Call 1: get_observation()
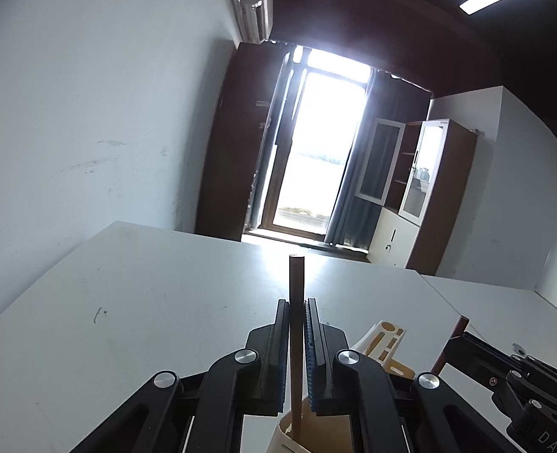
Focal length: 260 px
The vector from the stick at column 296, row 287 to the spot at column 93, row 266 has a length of 1.9 ft.
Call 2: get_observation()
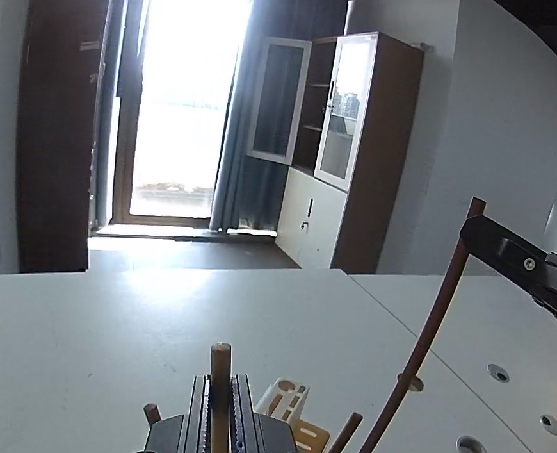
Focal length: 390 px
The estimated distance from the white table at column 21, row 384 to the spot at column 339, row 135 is 7.9 ft.
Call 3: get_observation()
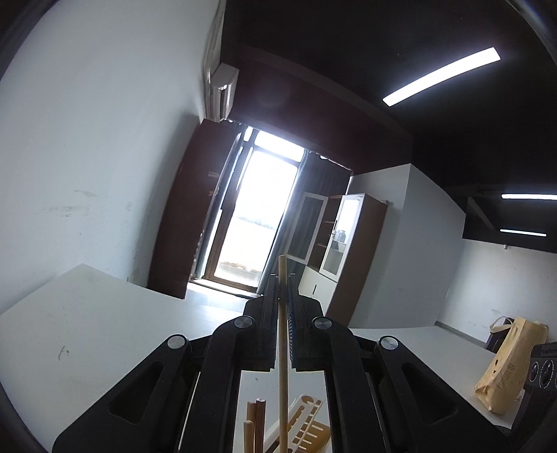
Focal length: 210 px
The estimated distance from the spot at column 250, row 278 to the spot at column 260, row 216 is 3.2 ft.
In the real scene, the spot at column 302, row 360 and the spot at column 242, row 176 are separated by 10.7 ft, point to point.
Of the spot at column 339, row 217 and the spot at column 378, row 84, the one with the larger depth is the spot at column 339, row 217.
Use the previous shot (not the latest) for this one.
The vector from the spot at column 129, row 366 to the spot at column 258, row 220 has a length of 9.4 ft.
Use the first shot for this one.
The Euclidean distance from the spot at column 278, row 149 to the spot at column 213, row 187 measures 4.0 ft.
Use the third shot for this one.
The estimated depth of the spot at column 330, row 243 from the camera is 8.7 ft.
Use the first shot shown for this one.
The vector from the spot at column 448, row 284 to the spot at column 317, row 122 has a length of 8.7 ft.
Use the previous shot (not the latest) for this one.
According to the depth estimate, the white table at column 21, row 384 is 1.5 ft from the camera.
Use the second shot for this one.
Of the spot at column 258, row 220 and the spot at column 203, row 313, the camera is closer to the spot at column 203, row 313.
